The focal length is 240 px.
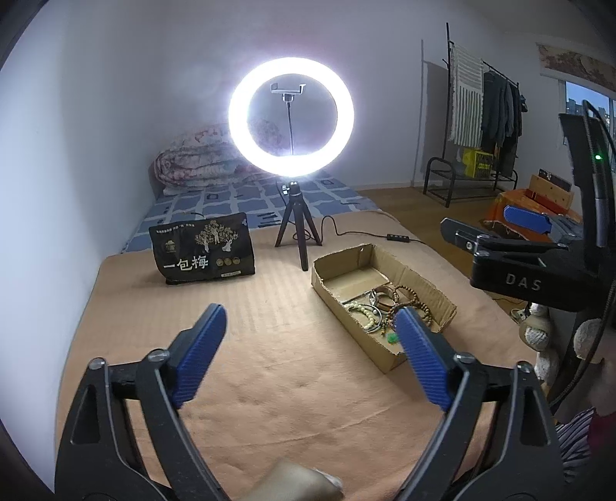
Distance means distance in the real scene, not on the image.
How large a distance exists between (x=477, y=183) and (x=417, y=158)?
39.28 inches

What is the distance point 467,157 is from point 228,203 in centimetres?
215.6

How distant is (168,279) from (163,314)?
0.346ft

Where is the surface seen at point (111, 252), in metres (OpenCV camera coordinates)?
(-0.665, 0.030, 0.592)

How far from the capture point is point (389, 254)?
1.643 feet

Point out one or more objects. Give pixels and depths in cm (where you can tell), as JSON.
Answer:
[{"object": "box", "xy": [424, 281], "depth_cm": 42.3}, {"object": "bracelets", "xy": [377, 305]}]

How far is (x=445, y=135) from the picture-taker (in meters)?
1.625

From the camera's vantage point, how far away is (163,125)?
4.097 feet

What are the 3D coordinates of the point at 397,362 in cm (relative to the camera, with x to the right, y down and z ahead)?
(13.2, 17.8, 30.8)

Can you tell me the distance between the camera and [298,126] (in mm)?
457

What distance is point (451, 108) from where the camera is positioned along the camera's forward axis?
150.6 centimetres

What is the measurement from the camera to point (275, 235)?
27.60 inches

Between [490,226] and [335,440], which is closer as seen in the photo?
[335,440]

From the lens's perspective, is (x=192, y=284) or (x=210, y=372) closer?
(x=210, y=372)

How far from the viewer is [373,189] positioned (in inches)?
83.99

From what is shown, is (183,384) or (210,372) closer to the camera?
(183,384)

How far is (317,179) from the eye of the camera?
127.6cm

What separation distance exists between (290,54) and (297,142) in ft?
4.596
